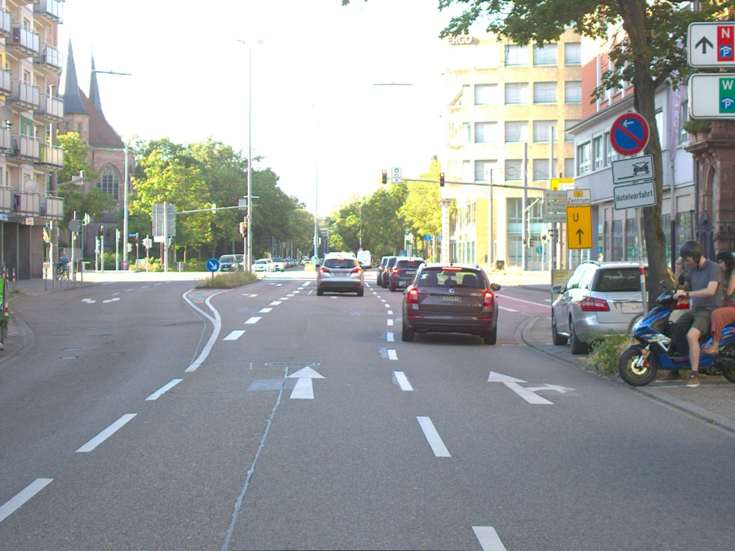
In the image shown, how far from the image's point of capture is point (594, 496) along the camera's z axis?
10002 mm

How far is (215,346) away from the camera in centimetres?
2588

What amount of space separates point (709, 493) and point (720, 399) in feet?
23.0

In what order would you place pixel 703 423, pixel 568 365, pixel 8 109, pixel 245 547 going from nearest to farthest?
pixel 245 547
pixel 703 423
pixel 568 365
pixel 8 109

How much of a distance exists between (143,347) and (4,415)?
11182mm

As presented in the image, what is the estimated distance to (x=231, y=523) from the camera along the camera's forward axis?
8683mm

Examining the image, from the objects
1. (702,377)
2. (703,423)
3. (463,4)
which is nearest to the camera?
(703,423)

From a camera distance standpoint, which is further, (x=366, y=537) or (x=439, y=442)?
(x=439, y=442)

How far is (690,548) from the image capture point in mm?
8180

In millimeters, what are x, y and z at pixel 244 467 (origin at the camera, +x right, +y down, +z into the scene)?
(-860, 1332, 11000)

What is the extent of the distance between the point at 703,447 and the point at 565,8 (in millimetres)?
12128

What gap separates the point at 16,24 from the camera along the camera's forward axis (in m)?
74.4

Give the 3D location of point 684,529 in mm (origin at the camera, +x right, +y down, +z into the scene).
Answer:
(1756, 1399, 8750)

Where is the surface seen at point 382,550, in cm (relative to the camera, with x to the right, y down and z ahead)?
(8, 139, 803)

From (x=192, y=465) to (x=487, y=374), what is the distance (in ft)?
30.4

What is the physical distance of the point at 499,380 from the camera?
1910cm

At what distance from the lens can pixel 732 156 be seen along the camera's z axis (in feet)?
161

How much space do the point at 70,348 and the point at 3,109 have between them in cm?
5143

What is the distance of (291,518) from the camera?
8.95 meters

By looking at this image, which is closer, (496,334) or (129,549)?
(129,549)

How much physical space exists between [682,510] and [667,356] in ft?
30.8

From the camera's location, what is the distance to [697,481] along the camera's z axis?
10783 millimetres

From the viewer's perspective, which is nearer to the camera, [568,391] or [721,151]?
[568,391]
